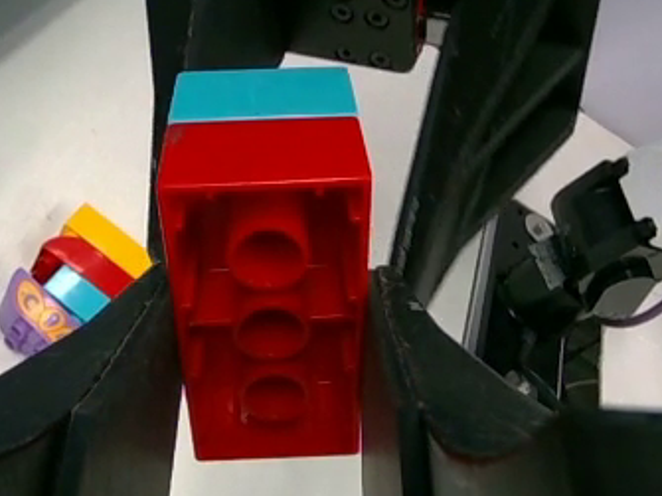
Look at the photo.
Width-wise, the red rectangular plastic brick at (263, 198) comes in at 3 centimetres.
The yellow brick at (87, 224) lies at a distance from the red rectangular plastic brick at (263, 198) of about 33 centimetres.
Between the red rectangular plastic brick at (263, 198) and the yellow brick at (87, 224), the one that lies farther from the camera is the yellow brick.
